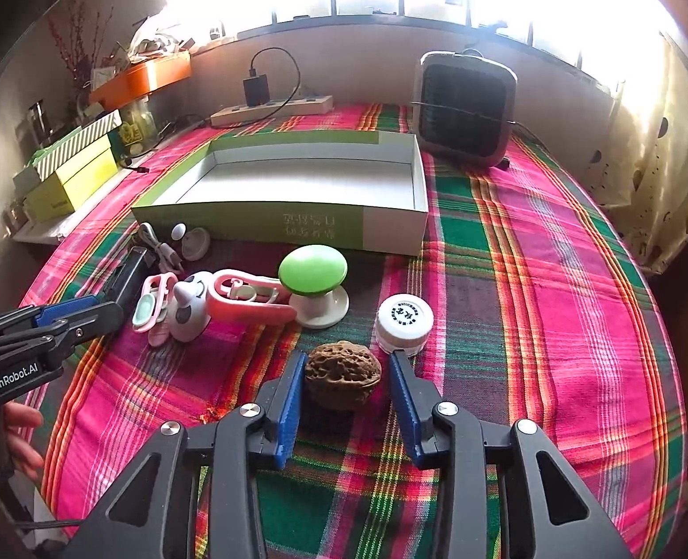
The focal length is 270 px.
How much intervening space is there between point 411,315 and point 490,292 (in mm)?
67

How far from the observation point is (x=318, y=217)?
0.161 meters

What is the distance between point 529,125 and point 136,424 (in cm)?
75.0

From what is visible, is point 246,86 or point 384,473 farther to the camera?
point 246,86

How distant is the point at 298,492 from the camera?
0.085 m

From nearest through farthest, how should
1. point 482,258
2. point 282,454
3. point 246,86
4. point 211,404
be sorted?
point 282,454 < point 211,404 < point 482,258 < point 246,86

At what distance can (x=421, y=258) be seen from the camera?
173mm

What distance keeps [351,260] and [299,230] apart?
38 millimetres

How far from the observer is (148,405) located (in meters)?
0.107

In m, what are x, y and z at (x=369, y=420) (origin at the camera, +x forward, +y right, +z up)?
(0.107, 0.011, -0.062)

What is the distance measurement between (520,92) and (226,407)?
691mm

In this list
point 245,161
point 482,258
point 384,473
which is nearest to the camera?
point 384,473

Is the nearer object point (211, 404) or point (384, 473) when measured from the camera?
point (384, 473)

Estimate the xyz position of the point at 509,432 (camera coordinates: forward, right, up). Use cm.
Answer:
(6.3, 5.2, -4.7)

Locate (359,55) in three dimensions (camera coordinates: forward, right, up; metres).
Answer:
(0.426, 0.031, 0.470)

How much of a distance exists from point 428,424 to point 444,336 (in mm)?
73

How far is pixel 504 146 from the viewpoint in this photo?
239mm

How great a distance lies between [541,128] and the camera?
1.388ft

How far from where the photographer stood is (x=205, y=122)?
0.511 m

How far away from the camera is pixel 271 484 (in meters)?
0.087

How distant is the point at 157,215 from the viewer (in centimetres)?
18.1

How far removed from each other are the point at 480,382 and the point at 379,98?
58.3 centimetres

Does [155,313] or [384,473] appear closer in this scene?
[384,473]
